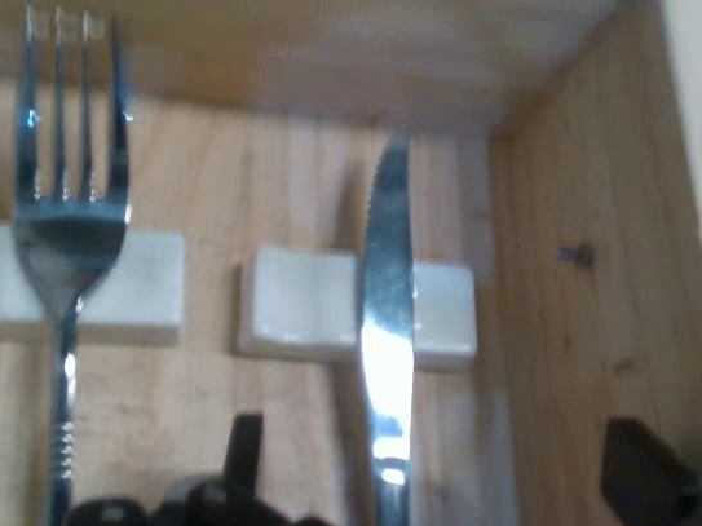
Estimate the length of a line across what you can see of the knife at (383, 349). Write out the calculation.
Actual size ≈ 1.6 cm
Edge pixels: (360, 349), (411, 349)
Size in pixels = 411 - 360 = 51 px
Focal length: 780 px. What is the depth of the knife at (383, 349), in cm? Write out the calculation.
Depth = focal length · actual size / size in pixels = 780 · 1.6 / 51 = 24.5 cm
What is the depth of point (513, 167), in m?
0.283
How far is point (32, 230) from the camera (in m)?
0.223
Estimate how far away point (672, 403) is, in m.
0.196
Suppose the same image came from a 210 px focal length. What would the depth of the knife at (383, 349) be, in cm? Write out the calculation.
Depth = focal length · actual size / size in pixels = 210 · 1.6 / 51 = 6.6 cm
